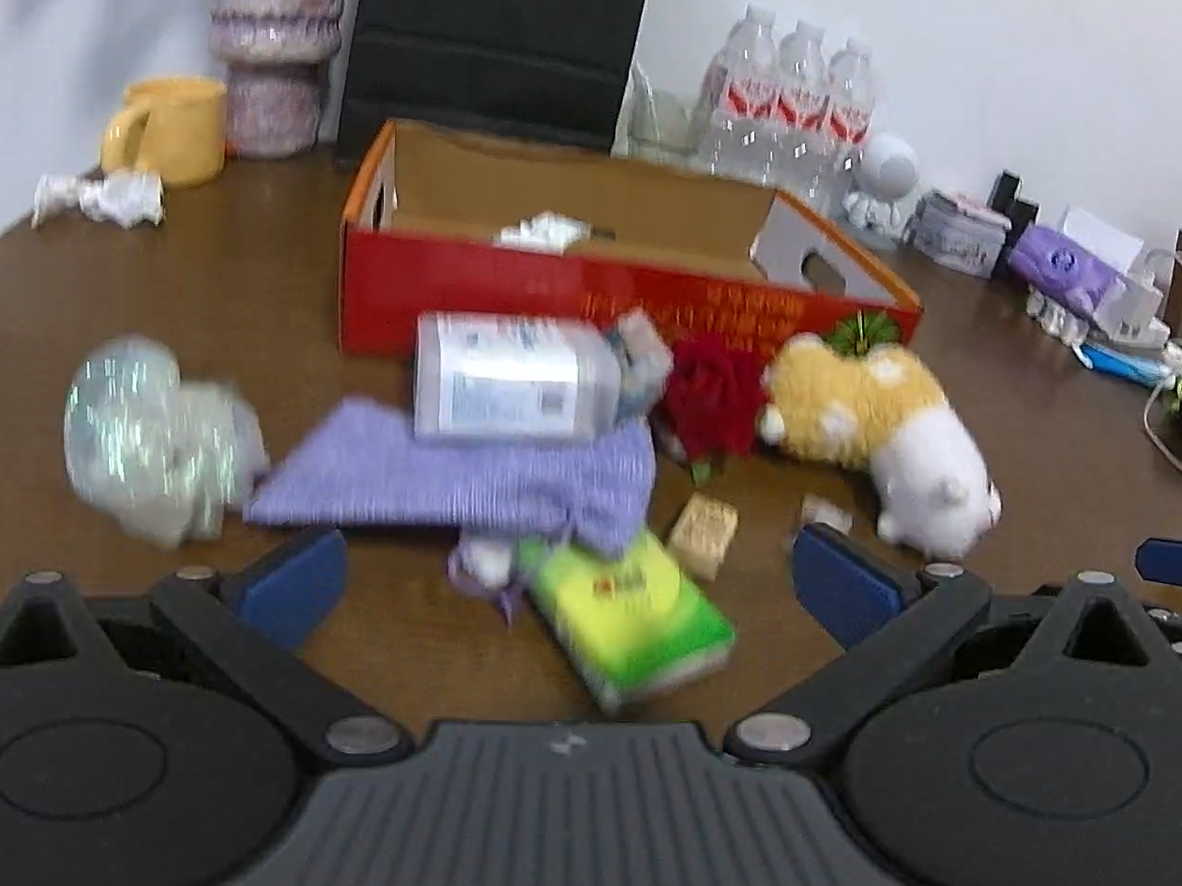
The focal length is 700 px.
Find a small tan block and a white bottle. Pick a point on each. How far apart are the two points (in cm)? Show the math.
Small tan block: pixel (704, 533), depth ≈ 27.3 cm
White bottle: pixel (513, 376), depth ≈ 28.5 cm
Offset in the image plane ≈ 9.9 cm
Depth offset = 28.5 - 27.3 = 1.2 cm
Straight-line distance = √(offset in the image plane² + depth offset²) = √(9.9² + 1.2²) = 10.0 cm
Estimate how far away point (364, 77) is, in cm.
58.4
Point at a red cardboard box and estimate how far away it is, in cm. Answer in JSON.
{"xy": [574, 302], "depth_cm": 34.9}
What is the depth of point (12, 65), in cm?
59.8
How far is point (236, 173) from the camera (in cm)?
56.1
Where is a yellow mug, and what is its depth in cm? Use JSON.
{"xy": [167, 129], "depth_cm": 48.7}
